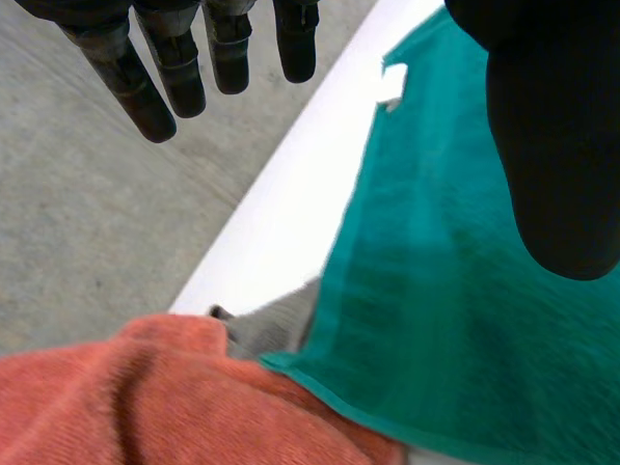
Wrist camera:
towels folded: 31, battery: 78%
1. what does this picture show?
a black robot hand hovering above a green towel and an orange towel on a white surface.
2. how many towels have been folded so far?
31 towels
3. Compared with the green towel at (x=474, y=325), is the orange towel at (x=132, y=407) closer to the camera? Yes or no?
Yes
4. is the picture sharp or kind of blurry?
it's a bit soft and blurry, especially on the fabric.
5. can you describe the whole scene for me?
black robot fingers reach in from the top over a white surface with some cloths on it. a green towel fills much of the right side, an orange one is at the bottom left, and a bit of grey fabric shows between them. a plain grey floor is visible at the upper left.
